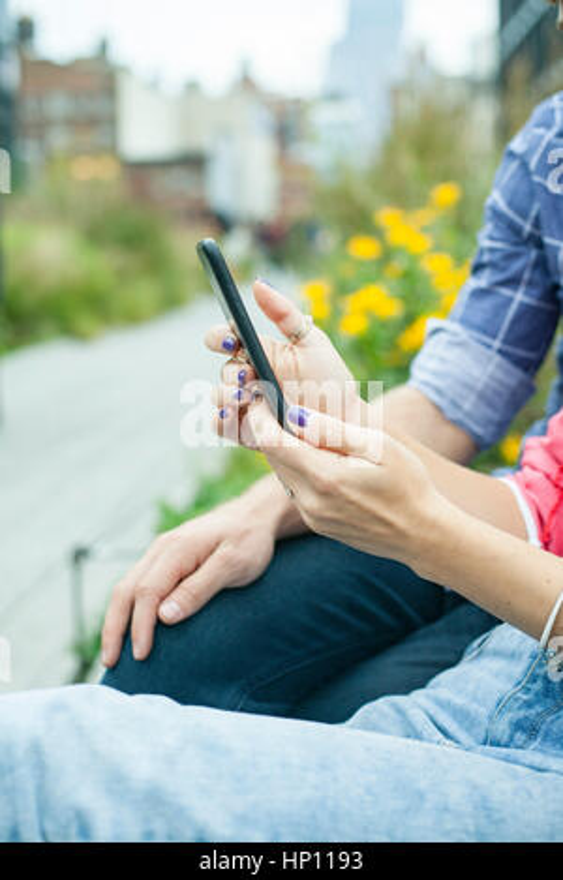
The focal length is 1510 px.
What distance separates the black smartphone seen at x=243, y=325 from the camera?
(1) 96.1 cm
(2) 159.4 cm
(1) 96.1 cm
